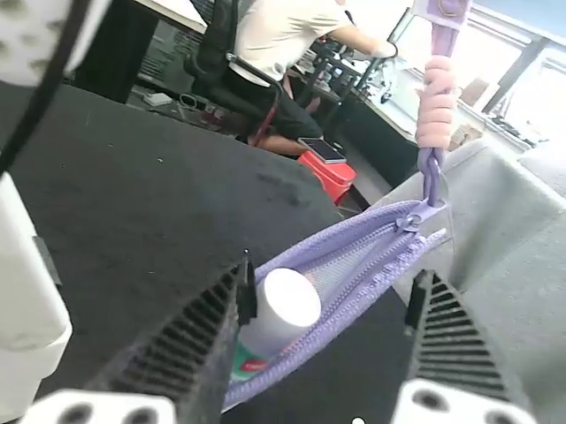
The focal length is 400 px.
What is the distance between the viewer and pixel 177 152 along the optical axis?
0.47m

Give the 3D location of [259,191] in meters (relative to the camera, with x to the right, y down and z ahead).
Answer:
(-0.023, -0.021, 0.510)

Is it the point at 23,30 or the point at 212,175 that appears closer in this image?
the point at 23,30

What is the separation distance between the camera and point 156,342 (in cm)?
9.3

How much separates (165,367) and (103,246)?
0.866 feet

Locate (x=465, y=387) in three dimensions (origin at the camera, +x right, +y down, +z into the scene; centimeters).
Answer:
(3.8, 3.6, 8.1)

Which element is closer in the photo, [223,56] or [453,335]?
[453,335]

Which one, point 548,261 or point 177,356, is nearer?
point 177,356

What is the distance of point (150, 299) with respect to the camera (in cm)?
31.4

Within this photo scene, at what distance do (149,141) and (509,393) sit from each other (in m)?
0.44

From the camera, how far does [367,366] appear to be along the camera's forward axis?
386 mm

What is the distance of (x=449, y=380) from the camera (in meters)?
0.08

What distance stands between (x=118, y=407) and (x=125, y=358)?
1.5 cm

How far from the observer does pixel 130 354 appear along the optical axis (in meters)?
0.09

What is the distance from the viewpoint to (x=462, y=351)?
90mm

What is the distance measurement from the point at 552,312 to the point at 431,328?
540mm

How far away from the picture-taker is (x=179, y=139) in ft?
1.64

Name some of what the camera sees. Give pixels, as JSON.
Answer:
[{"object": "zipper slider", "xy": [410, 220]}]
